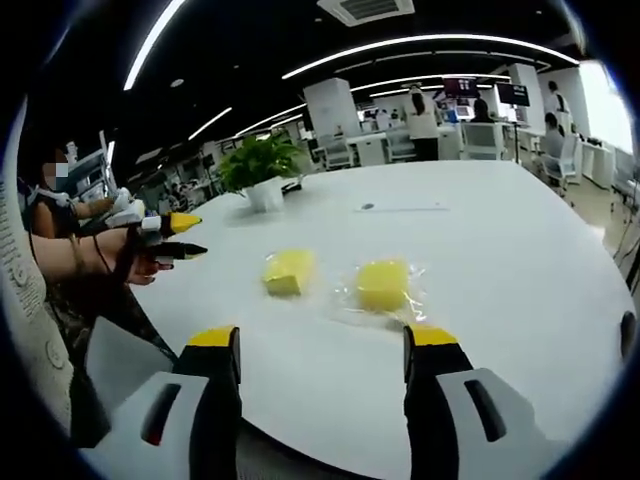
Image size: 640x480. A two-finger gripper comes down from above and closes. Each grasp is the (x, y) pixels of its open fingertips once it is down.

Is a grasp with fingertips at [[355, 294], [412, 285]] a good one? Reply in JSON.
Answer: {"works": true}

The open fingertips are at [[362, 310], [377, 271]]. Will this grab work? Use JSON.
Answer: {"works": true}

